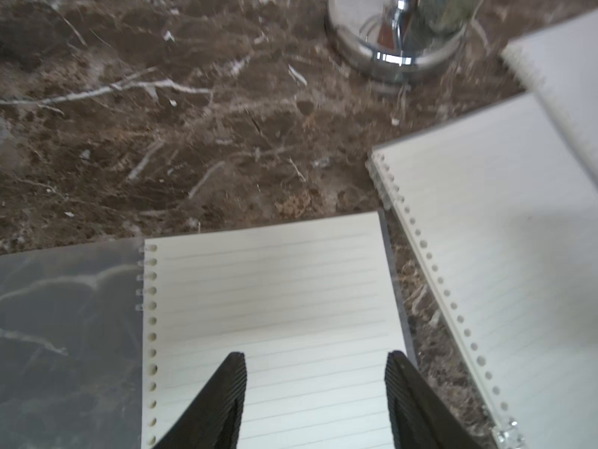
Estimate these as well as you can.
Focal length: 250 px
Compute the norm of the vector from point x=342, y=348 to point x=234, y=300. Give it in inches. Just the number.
3.4
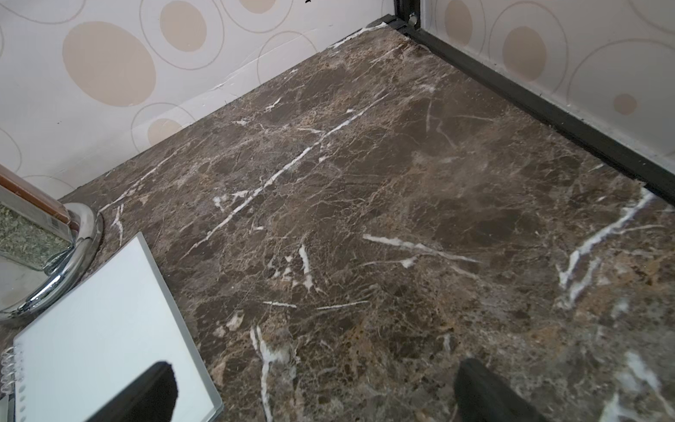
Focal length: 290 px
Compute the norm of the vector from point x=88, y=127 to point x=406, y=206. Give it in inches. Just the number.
18.4
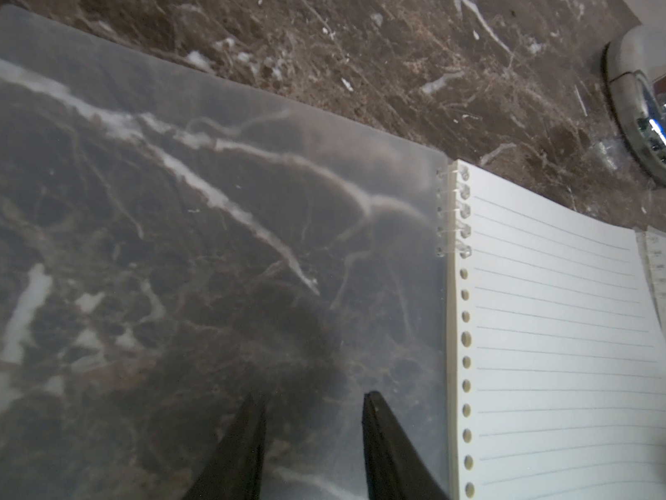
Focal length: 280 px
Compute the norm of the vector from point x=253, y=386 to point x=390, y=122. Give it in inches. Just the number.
5.2
